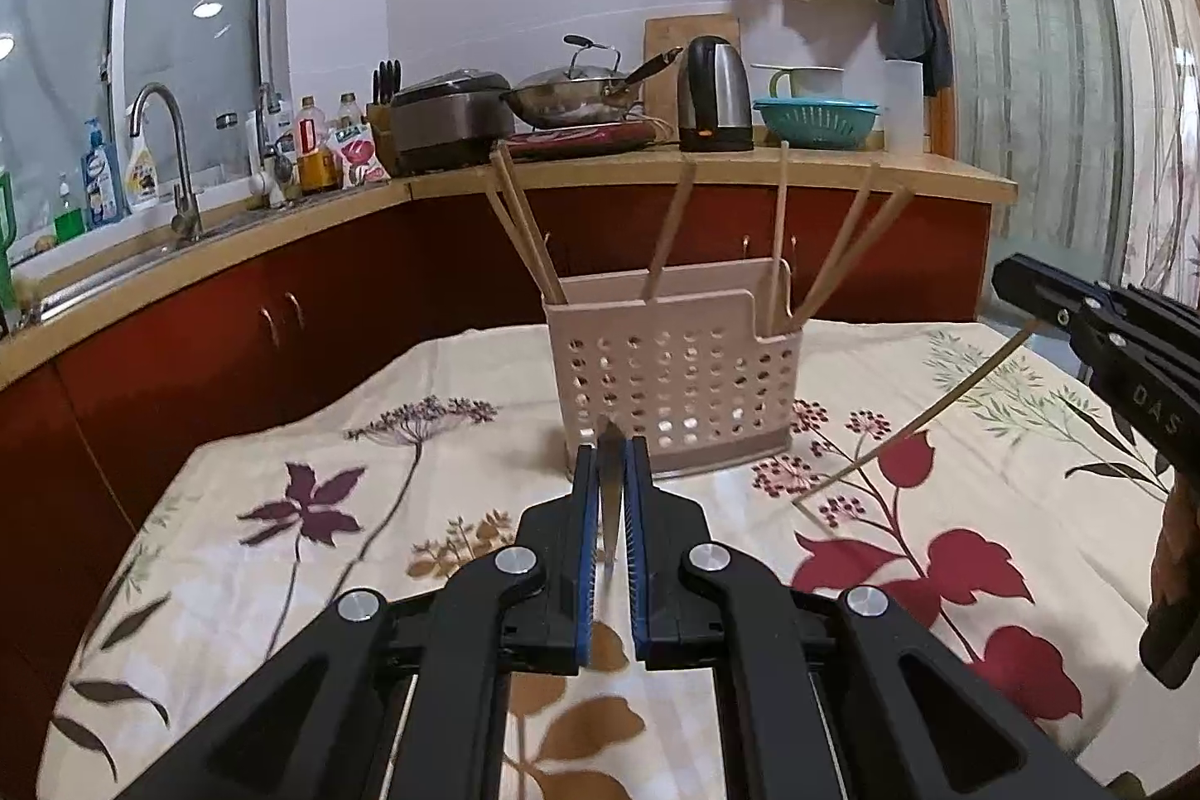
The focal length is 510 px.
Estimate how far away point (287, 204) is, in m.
1.03
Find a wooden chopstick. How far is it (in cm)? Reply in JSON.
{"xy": [662, 257], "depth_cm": 30.3}
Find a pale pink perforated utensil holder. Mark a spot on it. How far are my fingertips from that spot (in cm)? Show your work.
Where the fingertips would meet: at (607, 465), depth ≈ 13.1 cm
Pale pink perforated utensil holder: at (680, 368), depth ≈ 34.5 cm
Forward = object depth - fingertip depth = 34.5 - 13.1 = 21.4 cm
Right of the fingertips ≈ 5.0 cm
Down from the fingertips ≈ -1.0 cm
Distance = √(forward² + right² + down²) = √(21.4² + 5.0² + (-1.0)²) = 22.0 cm
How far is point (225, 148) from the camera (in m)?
1.08
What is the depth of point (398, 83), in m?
1.22
